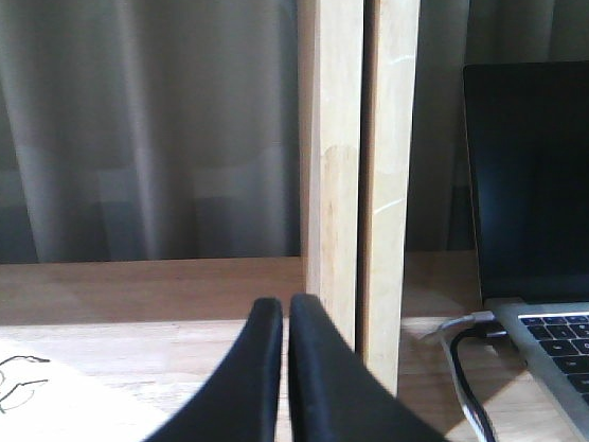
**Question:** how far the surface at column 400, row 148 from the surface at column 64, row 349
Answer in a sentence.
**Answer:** The direct distance between the surface at column 400, row 148 and the surface at column 64, row 349 works out to 334 mm.

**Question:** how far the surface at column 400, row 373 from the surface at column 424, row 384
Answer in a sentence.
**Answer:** The direct distance between the surface at column 400, row 373 and the surface at column 424, row 384 works out to 20 mm.

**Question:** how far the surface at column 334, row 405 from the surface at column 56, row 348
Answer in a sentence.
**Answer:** The direct distance between the surface at column 334, row 405 and the surface at column 56, row 348 works out to 420 mm.

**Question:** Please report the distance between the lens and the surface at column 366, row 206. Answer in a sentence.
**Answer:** The z-distance from the camera to the surface at column 366, row 206 is 259 mm.

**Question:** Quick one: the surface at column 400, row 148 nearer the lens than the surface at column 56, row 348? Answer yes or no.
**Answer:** yes

